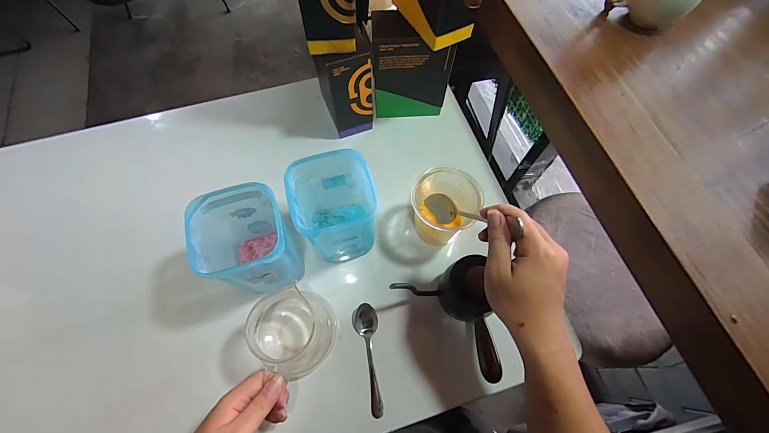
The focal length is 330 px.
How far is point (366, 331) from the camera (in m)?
0.427
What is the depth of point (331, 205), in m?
0.393
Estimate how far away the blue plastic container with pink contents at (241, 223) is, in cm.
41.6
